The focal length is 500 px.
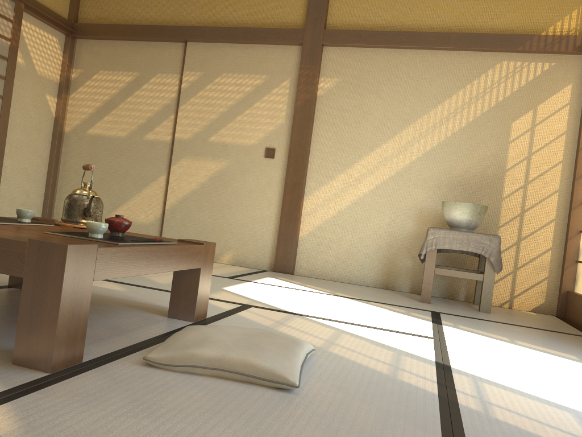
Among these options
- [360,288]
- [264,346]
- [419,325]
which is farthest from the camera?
[360,288]

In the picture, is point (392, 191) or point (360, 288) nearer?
point (360, 288)

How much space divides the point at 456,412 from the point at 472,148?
3.44 meters

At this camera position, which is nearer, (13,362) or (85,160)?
(13,362)

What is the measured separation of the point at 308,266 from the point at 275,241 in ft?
1.33

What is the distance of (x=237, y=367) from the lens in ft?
4.89

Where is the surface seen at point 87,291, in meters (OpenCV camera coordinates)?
(-0.59, 0.21, 1.46)

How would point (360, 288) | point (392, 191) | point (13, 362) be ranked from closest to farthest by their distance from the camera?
1. point (13, 362)
2. point (360, 288)
3. point (392, 191)

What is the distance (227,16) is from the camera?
5.16 metres

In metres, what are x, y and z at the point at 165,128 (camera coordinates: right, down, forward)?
(-1.33, -0.95, 5.32)

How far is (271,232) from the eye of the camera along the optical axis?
4.95 m

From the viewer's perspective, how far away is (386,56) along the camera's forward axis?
15.5 feet

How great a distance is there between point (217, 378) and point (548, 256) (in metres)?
3.71

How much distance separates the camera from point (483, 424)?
1393mm

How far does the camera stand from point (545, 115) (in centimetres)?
435

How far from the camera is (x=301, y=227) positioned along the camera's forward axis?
16.0ft

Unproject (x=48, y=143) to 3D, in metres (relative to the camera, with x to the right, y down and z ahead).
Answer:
(-2.66, -0.83, 5.52)

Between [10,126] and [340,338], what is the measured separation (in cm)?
433

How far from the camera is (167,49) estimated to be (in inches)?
211

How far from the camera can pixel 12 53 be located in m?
4.79

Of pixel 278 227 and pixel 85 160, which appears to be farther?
pixel 85 160

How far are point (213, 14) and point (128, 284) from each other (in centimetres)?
333

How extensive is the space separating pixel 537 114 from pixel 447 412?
12.0 feet
